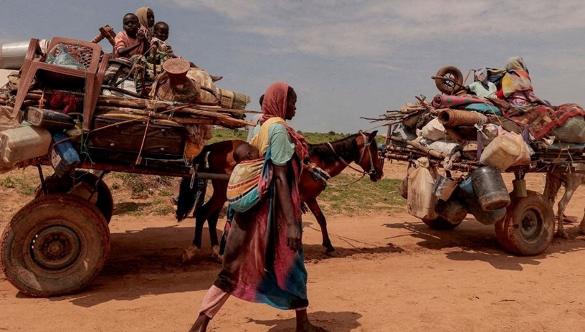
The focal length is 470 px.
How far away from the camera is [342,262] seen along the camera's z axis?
7304mm

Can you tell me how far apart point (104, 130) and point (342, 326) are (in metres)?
3.28

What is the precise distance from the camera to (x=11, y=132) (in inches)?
182

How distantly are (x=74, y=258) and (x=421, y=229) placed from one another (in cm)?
672

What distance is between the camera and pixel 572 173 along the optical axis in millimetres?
9662

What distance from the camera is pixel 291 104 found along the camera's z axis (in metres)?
4.14

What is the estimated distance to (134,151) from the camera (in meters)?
5.50

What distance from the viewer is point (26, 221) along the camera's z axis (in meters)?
5.02

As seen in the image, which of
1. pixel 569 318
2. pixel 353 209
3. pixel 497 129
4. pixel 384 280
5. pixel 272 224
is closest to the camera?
pixel 272 224

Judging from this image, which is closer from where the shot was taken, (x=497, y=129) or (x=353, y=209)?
(x=497, y=129)

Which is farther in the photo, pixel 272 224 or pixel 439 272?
pixel 439 272

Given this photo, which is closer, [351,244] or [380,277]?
[380,277]

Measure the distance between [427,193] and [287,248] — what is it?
415 cm

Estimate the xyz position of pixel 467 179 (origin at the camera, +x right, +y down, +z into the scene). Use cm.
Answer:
(277, 21, 751)

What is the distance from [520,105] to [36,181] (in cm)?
1130

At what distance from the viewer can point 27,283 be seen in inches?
199

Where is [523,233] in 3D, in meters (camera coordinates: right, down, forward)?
(3.93, 1.14, 8.07)

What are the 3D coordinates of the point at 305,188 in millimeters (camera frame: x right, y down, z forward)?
(218, 368, 7736)

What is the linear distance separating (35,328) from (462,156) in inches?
252

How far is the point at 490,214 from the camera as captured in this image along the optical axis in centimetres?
743

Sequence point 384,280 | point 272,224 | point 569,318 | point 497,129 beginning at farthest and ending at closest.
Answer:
1. point 497,129
2. point 384,280
3. point 569,318
4. point 272,224

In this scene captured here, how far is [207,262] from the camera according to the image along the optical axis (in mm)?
6901

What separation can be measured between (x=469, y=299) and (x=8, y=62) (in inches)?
252
